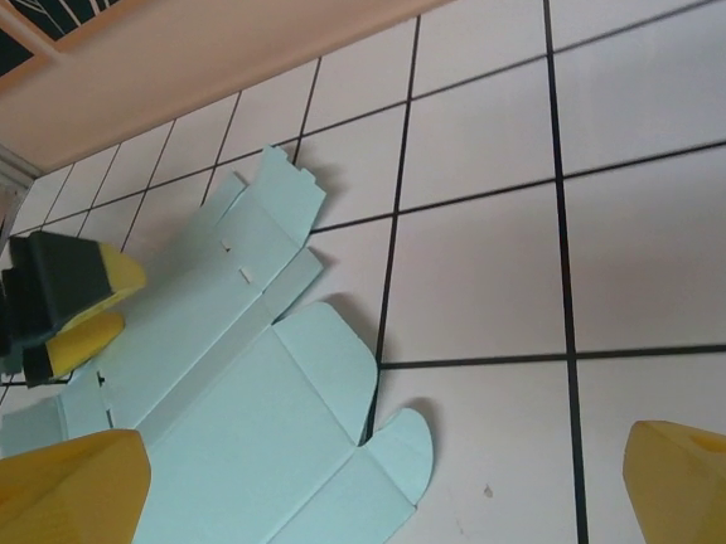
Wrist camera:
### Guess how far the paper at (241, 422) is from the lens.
11.9 in.

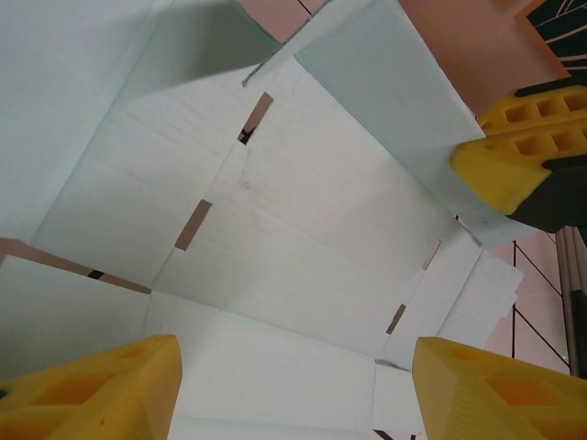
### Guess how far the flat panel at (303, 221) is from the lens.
6.2 in.

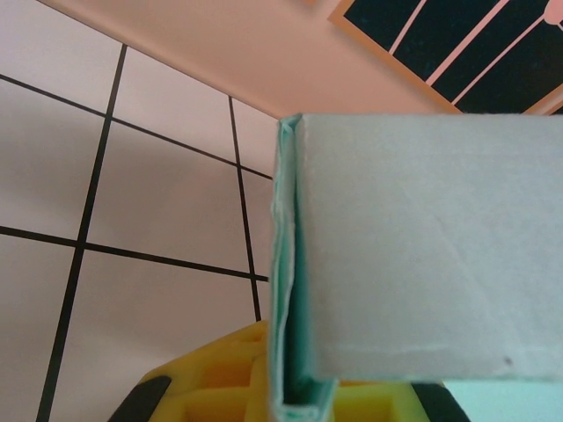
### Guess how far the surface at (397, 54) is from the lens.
14.8 in.

